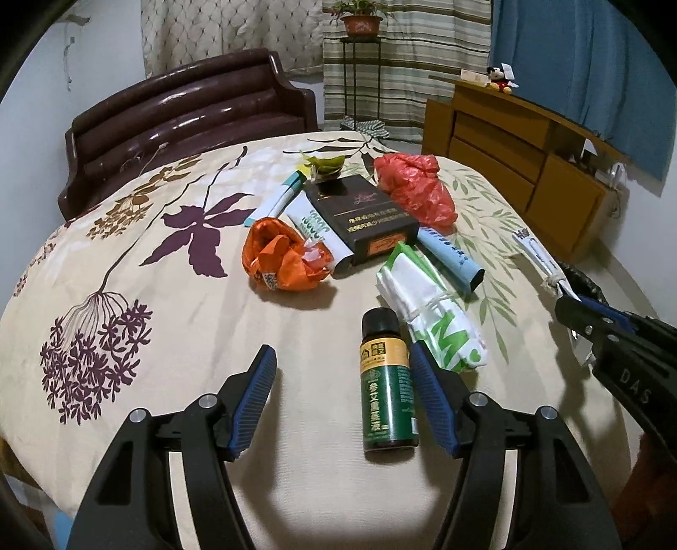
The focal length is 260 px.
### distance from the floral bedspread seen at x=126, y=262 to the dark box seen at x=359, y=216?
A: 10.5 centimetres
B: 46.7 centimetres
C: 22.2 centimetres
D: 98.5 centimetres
C

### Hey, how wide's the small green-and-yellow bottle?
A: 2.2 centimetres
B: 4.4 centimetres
A

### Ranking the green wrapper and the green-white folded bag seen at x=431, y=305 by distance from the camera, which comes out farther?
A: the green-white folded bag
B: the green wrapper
B

